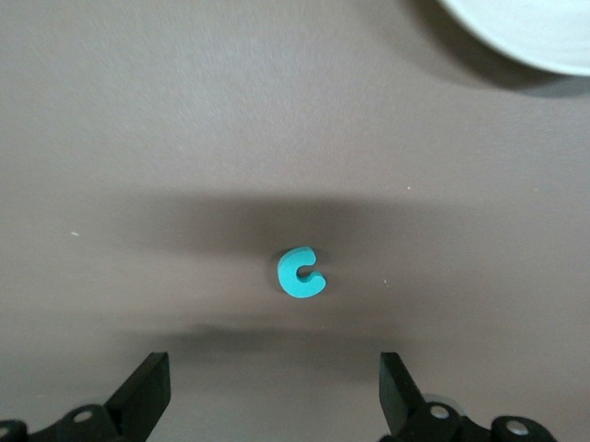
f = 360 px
1. Could you estimate how far the spot at (x=289, y=410) is from the camera? Answer in inches. Tell me briefly.
Estimated at 8.1 in.
2. If you measured from the camera, how much farther would the spot at (x=553, y=199) be than the spot at (x=17, y=22)? Answer in inches. Tell me briefly.
Around 1.6 in deeper.
3. How far is the spot at (x=553, y=199) away from the spot at (x=343, y=247)? Answer in inches. Answer in a sentence.
That's roughly 4.7 in.
4. What's the z-distance of the spot at (x=407, y=402) from the camera? Answer in inches. Tell me briefly.
Approximately 4.5 in.
5. how far away is the spot at (x=407, y=402) from the spot at (x=14, y=83)
Answer in inches. Tell me briefly.
Straight line: 8.1 in.
6. Distance of the spot at (x=289, y=410) relative to the spot at (x=462, y=27)? Answer in inches. Tell me briefly.
Roughly 8.7 in.
7. What is the depth value of the spot at (x=14, y=83)? Answer in inches. Tell me briefly.
Estimated at 6.2 in.
